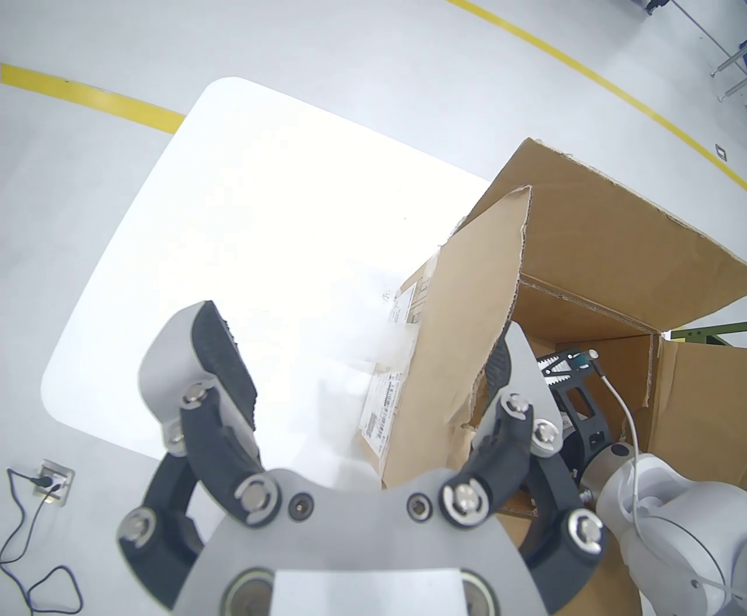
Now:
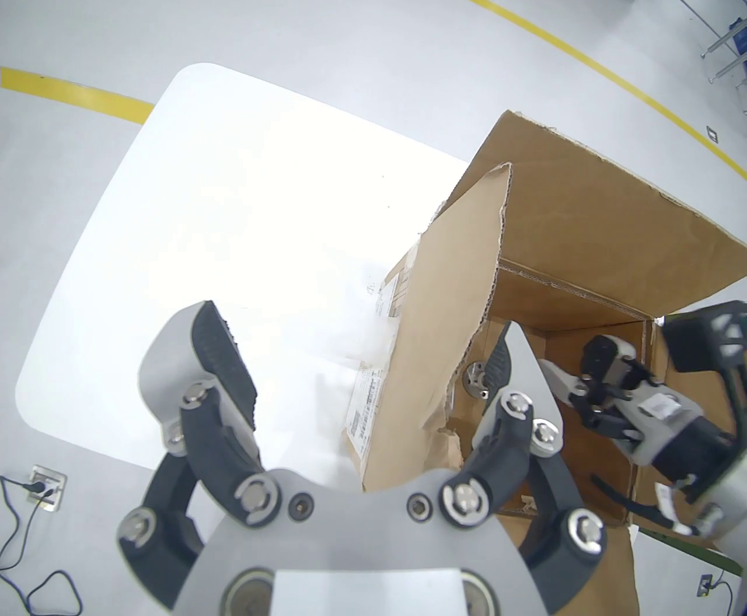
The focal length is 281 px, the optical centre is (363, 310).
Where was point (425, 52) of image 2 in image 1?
[439, 68]
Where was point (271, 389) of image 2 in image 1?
[284, 391]
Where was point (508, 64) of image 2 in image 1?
[519, 81]
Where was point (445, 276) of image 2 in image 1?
[468, 286]
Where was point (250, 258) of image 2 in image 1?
[272, 264]
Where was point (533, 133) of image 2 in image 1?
[551, 159]
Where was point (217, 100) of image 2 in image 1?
[245, 113]
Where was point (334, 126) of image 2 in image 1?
[354, 140]
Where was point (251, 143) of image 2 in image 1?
[277, 154]
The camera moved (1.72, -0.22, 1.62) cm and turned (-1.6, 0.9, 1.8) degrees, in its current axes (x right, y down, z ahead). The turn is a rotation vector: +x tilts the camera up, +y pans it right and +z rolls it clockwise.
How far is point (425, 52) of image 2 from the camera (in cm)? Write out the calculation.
Match in image 1: (439, 68)
Lens distortion: too large to triangulate
Estimated depth ≈ 130.7 cm
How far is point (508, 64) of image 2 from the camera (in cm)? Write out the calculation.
Match in image 1: (519, 81)
Lens distortion: too large to triangulate
Estimated depth ≈ 140.7 cm
